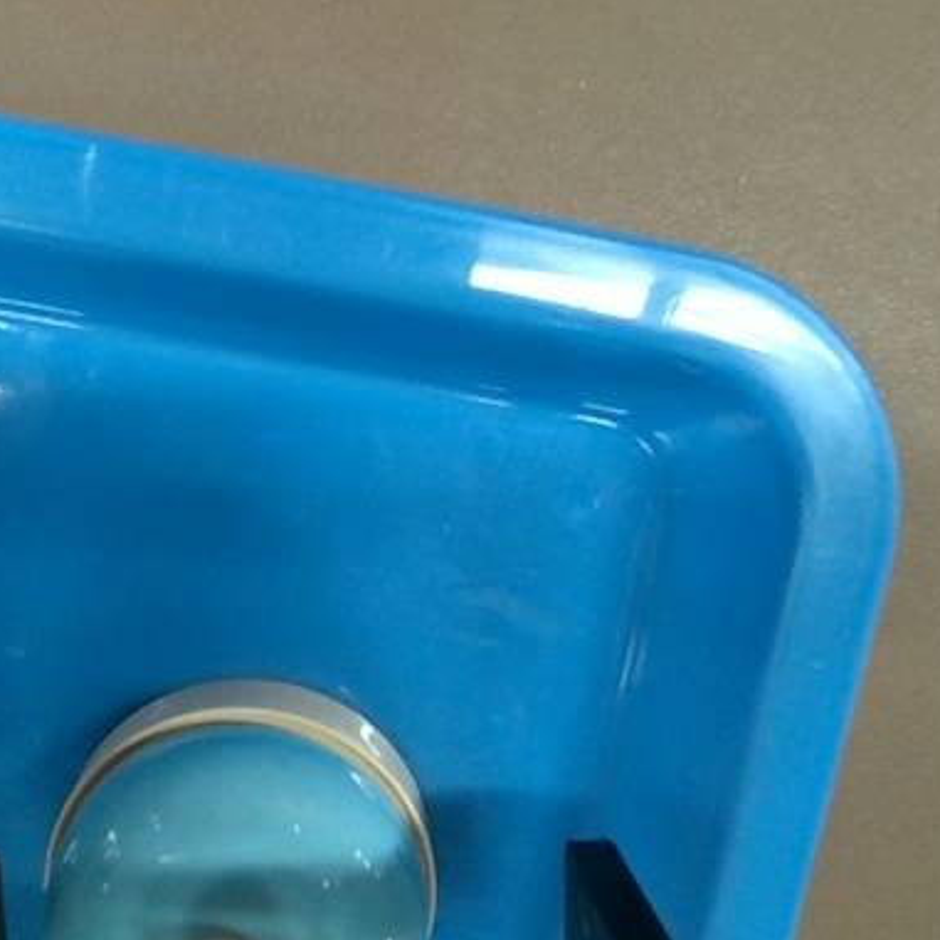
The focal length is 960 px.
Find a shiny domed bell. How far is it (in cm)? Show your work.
Pixel: (243, 867)
Opposite edges: (45, 889), (435, 889)
Size in the image = 435 - 45 = 390 px
Actual size: about 5.8 cm
Distance = focal length * actual size / size in the image = 960 * 5.8 / 390 = 14.3 cm
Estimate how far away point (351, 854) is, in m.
0.14
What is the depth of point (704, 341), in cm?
12.7
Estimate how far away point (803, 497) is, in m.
0.13
